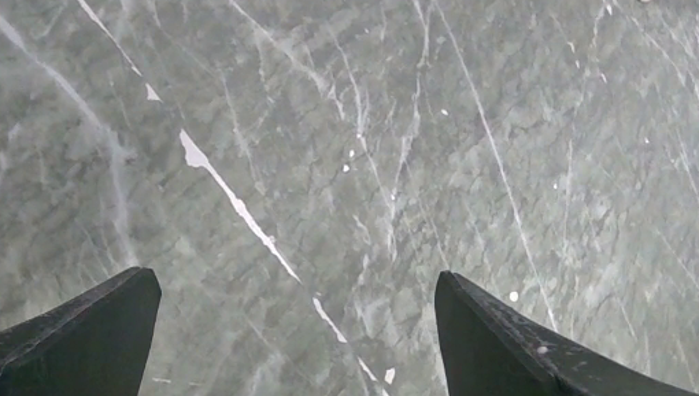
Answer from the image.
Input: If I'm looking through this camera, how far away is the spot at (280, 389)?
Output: The spot at (280, 389) appears at a camera distance of 29.8 centimetres.
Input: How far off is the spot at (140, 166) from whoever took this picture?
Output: The spot at (140, 166) has a depth from the camera of 28.8 centimetres.
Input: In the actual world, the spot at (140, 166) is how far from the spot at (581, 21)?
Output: The estimated distance from the spot at (581, 21) to the spot at (140, 166) is 39.8 centimetres.
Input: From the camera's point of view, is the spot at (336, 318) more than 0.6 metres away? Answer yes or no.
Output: no
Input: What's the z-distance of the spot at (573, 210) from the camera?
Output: Looking through the camera, the spot at (573, 210) is about 44.9 centimetres away.
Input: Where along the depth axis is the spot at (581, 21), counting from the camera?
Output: From the viewpoint of this photo, the spot at (581, 21) is 51.4 centimetres away.
